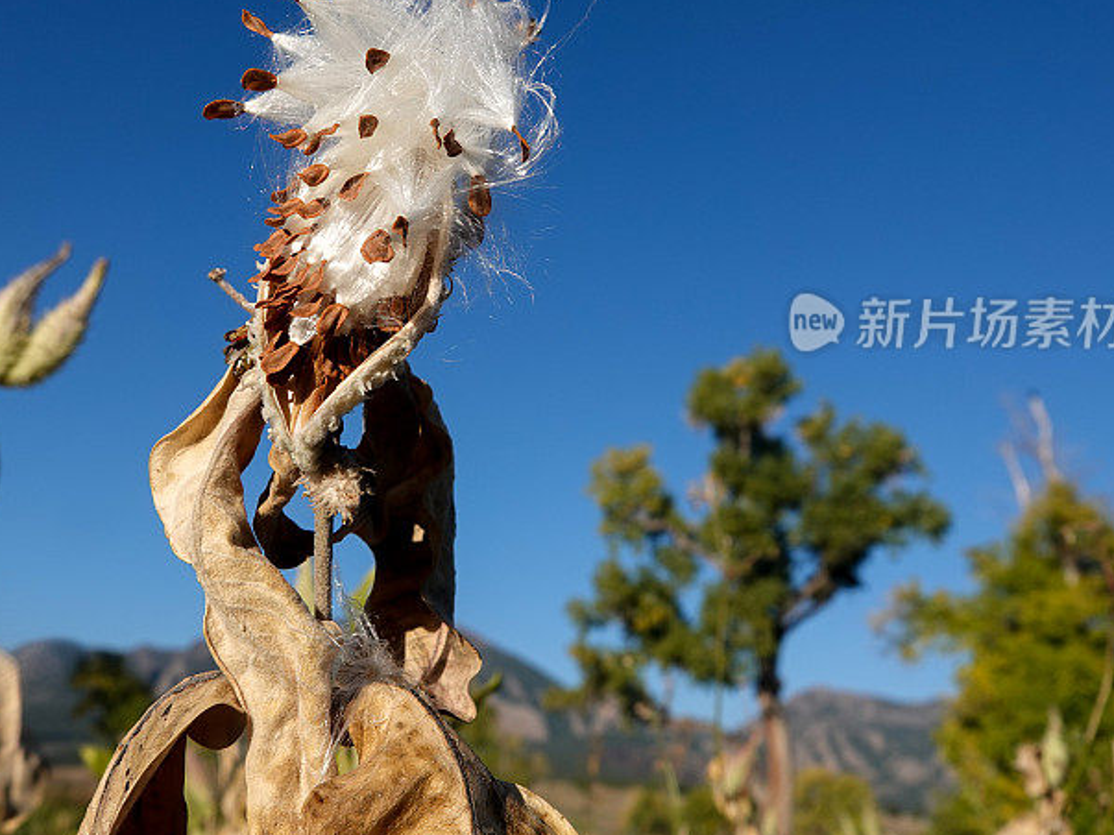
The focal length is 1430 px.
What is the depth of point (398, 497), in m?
0.336
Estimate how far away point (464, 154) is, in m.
0.310
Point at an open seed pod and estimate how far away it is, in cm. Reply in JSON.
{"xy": [377, 161], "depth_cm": 30.9}
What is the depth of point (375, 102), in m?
0.309
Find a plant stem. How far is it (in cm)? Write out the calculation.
Position in the image: (322, 564)
Edges: (322, 619), (324, 507)
Span in pixels = √((324 - 322)² + (619 - 507)²) = 112 px
True span ≈ 2.3 cm
Distance from the camera = focal length · true span / span in pixels = 1430 · 2.3 / 112 = 29.4 cm
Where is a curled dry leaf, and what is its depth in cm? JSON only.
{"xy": [246, 606], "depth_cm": 29.2}
